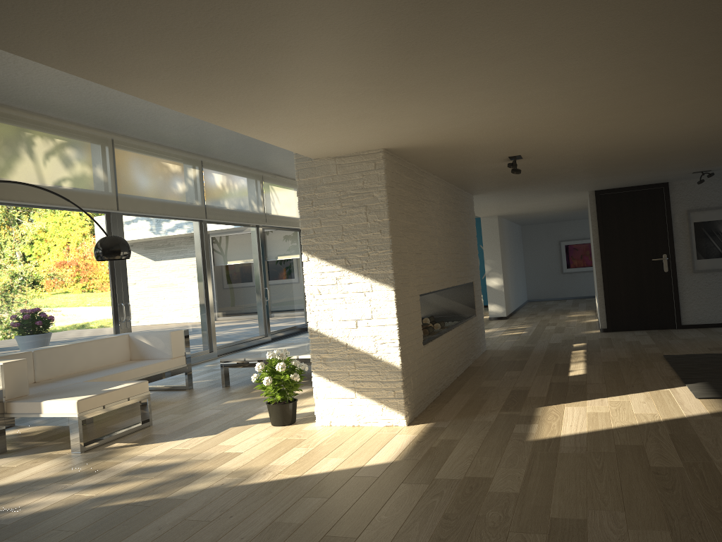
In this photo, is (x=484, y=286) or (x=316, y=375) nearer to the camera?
(x=316, y=375)

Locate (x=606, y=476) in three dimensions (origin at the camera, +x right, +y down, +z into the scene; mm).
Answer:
(1200, 1046, 3062)

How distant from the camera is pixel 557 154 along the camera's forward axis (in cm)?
527

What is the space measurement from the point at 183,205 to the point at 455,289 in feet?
13.3

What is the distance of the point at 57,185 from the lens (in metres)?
6.76

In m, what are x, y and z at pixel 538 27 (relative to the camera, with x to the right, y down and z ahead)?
(0.66, -0.88, 2.34)

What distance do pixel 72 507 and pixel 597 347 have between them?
5856 mm

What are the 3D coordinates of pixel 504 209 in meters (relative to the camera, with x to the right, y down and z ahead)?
(2.43, -0.90, 10.57)

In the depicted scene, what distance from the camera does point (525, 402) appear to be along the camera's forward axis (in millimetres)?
4789

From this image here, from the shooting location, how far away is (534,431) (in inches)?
156

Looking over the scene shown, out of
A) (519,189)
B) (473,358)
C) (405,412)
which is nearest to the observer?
(405,412)

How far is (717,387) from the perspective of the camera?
469 cm

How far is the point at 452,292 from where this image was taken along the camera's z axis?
7.50 meters

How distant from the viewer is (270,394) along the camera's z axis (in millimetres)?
4663

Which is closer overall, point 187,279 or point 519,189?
point 519,189

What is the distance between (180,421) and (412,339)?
81.3 inches

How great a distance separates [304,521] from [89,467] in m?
1.90

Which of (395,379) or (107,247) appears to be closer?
(395,379)

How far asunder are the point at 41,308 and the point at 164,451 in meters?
3.12

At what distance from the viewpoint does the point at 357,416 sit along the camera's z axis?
4481 millimetres

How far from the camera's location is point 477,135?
13.8ft

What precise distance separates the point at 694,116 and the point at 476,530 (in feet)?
10.5

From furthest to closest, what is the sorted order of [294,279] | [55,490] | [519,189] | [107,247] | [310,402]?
[294,279] > [519,189] > [310,402] > [107,247] > [55,490]
